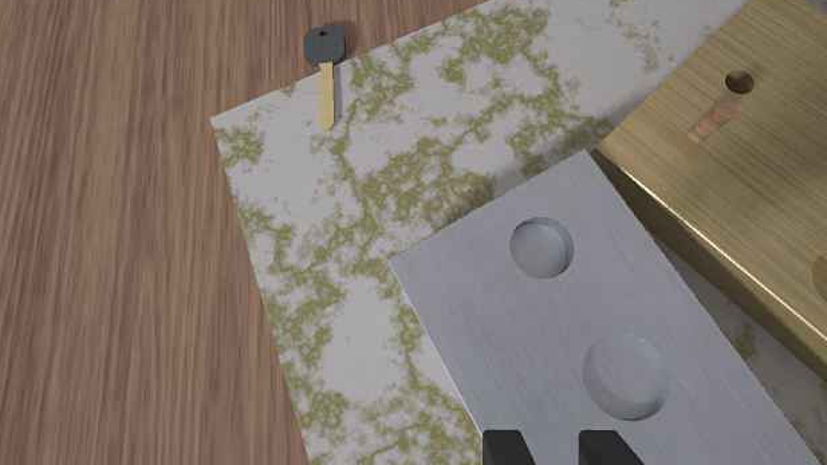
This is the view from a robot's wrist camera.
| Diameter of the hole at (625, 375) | 2.4 cm |
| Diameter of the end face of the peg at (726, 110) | 0.6 cm |
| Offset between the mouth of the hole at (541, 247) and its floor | 1.0 cm |
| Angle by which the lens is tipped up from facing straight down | 13 deg |
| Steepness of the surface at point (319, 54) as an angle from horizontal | 0 deg |
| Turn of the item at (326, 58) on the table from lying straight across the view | 86 deg |
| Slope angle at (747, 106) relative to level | 0 deg |
